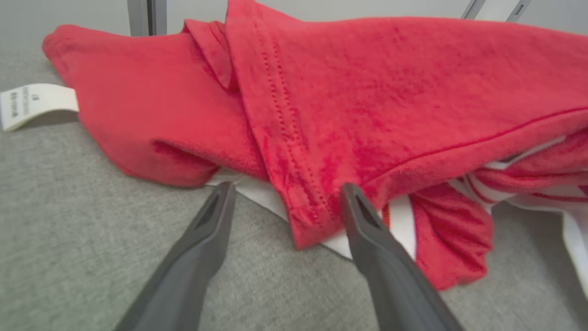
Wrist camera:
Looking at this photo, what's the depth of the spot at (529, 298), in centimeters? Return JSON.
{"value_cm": 13.2}
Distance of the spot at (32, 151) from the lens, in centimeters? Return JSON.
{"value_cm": 11.8}
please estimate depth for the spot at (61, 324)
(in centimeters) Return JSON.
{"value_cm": 7.8}
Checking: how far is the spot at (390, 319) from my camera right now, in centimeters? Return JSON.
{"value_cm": 6.3}
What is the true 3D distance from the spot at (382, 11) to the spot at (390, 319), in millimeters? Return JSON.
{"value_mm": 872}
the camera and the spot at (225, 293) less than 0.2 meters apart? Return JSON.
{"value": true}
